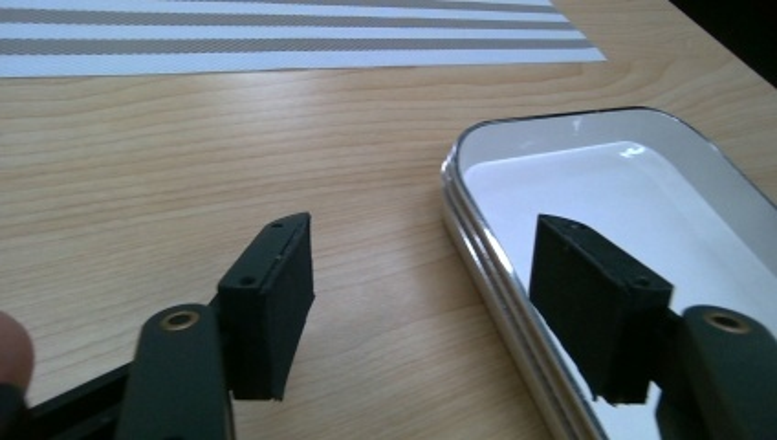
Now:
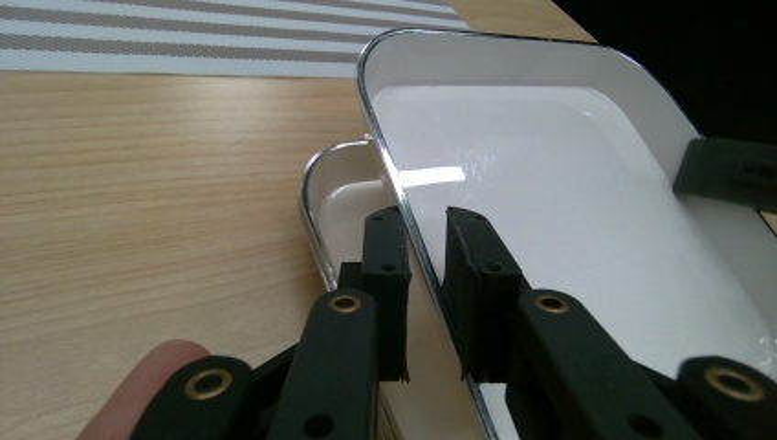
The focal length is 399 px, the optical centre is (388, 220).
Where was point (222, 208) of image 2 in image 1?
[372, 193]
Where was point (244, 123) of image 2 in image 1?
[373, 113]
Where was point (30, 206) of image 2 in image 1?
[224, 196]
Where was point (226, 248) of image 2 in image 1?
[383, 230]
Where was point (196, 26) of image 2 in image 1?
[312, 20]
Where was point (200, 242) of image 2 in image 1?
[361, 225]
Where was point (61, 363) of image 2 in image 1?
hidden
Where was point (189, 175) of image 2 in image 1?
[339, 164]
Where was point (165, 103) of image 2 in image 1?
[304, 97]
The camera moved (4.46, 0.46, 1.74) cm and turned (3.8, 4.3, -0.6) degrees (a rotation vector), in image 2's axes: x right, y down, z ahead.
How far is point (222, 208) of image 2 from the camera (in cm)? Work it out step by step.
In image 1: (372, 193)
Lens distortion: small
With the camera's turn undone = (372, 193) rotated by (-3.8, -4.3, 0.6) degrees = (342, 219)
Disparity in x = 342 - 222 = 120 px
Pixels from centre = 342 - 388 = -46 px
Depth = (focal length * move right - pixels from centre * move ahead) / disparity = (399 * 4.46 - (-46) * 1.74) / 120 = (1779.54 - (-80.04)) / 120 = 1859.58 / 120 = 15.5 cm
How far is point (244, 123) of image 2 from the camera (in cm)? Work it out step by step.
In image 1: (373, 113)
Lens distortion: small
With the camera's turn undone = (373, 113) rotated by (-3.8, -4.3, 0.6) degrees = (344, 140)
Disparity in x = 344 - 244 = 100 px
Pixels from centre = 344 - 388 = -44 px
Depth = (focal length * move right - pixels from centre * move ahead) / disparity = (399 * 4.46 - (-44) * 1.74) / 100 = (1779.54 - (-76.56)) / 100 = 1856.1 / 100 = 18.6 cm
